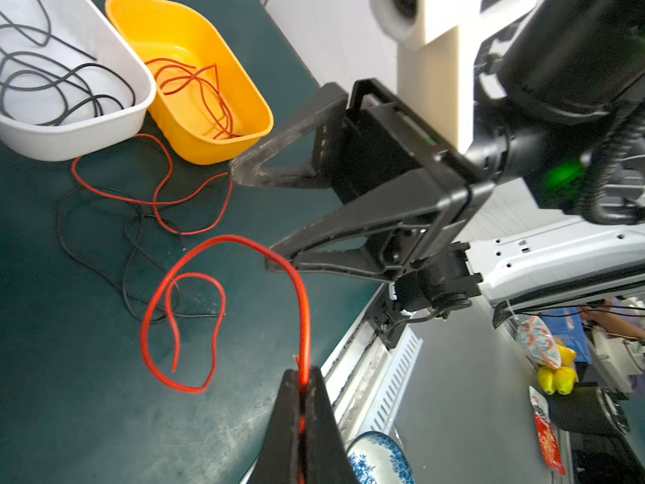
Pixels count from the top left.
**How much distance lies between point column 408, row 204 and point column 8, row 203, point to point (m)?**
about 0.354 meters

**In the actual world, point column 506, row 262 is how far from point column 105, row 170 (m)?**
about 0.530 meters

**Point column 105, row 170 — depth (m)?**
about 0.293 meters

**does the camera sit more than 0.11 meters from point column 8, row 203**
yes

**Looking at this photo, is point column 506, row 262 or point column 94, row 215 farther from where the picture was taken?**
point column 506, row 262

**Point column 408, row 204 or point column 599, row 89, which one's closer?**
point column 408, row 204

